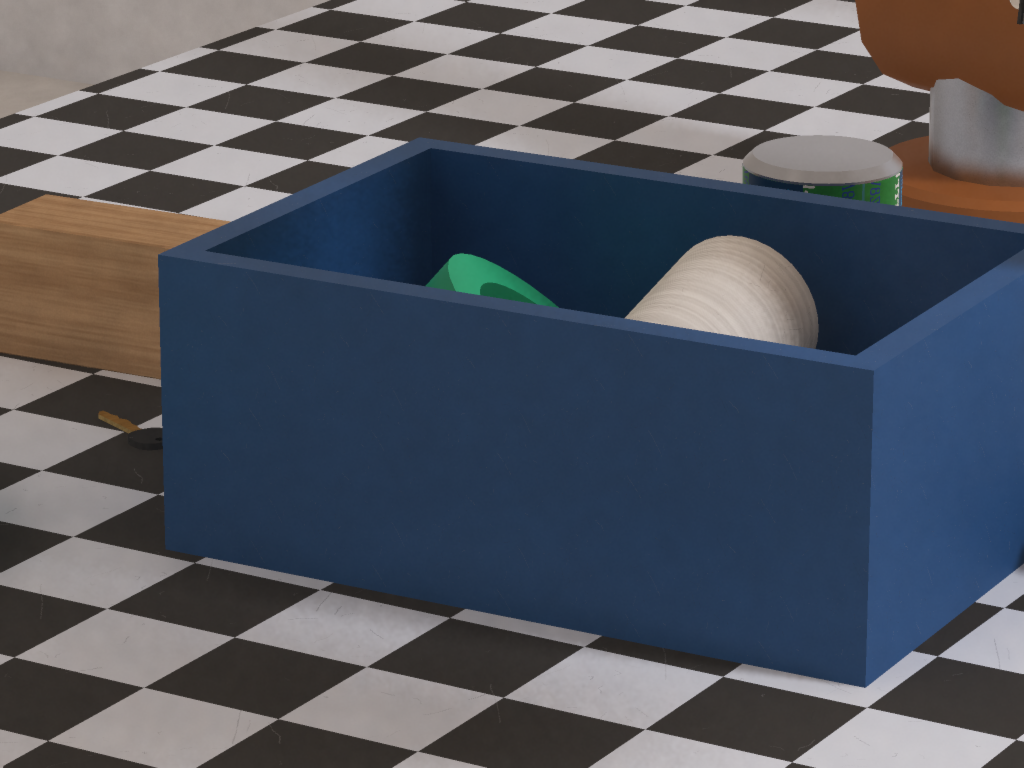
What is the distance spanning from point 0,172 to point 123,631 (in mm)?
657

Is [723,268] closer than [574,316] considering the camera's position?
No

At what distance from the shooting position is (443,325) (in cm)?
165.3

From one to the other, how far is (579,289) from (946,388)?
25.0 centimetres

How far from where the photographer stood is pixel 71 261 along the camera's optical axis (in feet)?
6.409

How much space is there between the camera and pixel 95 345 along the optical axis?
196.0 cm

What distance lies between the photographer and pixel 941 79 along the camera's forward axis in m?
2.128

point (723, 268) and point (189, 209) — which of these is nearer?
point (723, 268)

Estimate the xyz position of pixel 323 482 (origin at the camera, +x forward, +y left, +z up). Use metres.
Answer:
(1.699, 0.072, -0.037)

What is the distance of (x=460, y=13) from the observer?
2.611 meters

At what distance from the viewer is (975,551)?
168.2 cm

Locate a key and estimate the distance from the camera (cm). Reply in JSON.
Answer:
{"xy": [135, 432], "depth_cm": 187.1}

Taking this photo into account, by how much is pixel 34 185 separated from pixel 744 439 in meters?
0.735

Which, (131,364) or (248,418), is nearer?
(248,418)

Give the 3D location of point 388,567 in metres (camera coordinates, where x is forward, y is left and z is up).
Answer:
(1.695, 0.047, -0.070)

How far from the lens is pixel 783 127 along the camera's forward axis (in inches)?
92.98

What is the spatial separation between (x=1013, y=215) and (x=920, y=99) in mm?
335

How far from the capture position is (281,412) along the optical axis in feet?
5.576
